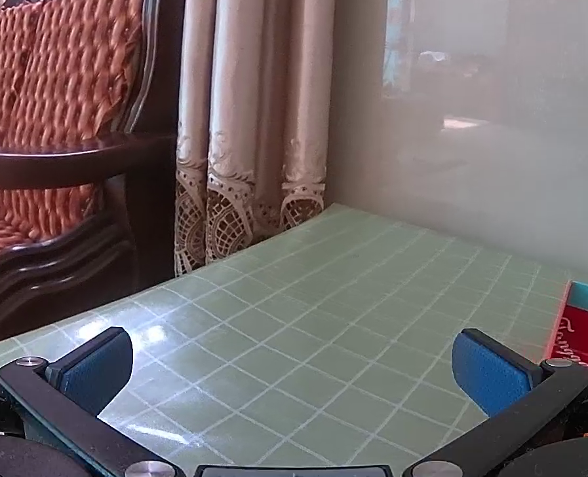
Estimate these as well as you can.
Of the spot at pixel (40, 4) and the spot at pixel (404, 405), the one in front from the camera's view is the spot at pixel (404, 405).
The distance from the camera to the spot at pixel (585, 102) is 0.486 metres.
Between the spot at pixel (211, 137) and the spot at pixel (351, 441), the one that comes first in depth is the spot at pixel (351, 441).
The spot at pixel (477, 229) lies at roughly 0.608 metres from the camera.
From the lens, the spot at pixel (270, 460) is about 0.241 metres away.
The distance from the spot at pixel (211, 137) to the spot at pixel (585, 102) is 0.476 metres.
